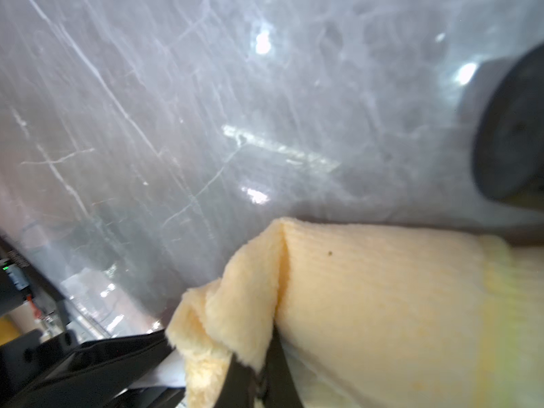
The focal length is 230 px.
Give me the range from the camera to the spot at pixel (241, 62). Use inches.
3.1 in

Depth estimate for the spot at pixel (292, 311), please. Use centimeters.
7.8 cm

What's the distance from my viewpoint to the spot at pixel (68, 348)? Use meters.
0.132 m

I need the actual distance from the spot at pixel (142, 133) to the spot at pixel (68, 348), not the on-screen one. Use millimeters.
130 mm

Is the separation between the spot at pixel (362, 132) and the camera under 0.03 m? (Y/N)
N

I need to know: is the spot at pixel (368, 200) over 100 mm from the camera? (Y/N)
N

